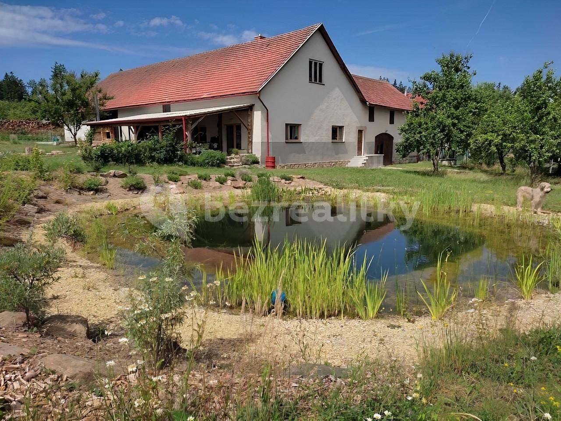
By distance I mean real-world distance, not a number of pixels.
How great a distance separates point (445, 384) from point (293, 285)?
2.46 m

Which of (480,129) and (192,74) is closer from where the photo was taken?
(480,129)

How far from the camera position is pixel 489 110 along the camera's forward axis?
18516mm

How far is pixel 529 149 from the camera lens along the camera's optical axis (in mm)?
15008

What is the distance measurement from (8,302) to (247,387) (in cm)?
264

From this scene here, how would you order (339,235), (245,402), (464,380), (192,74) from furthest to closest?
(192,74), (339,235), (464,380), (245,402)

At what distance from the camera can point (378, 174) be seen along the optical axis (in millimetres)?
20594

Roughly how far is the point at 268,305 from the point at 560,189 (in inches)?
563

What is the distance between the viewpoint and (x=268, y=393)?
259 cm

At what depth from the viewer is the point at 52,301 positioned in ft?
16.3

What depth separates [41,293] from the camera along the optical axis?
4.11 metres

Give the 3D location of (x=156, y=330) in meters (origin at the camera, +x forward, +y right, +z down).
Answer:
(3.09, -0.96, 0.93)

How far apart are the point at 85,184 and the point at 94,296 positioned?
28.6 ft

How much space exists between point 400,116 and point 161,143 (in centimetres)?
2058

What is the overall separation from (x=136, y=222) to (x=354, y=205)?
740 cm

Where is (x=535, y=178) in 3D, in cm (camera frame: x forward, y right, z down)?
(1666, 1064, -132)

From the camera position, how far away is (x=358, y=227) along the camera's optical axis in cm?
1034

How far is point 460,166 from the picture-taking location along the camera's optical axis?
27234 mm

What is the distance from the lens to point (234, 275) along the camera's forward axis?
5629mm

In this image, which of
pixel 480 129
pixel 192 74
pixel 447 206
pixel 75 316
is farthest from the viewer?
pixel 192 74

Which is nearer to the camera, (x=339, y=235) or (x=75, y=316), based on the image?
(x=75, y=316)

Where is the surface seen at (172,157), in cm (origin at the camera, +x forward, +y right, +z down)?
(1889, -513, -250)

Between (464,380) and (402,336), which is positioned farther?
(402,336)
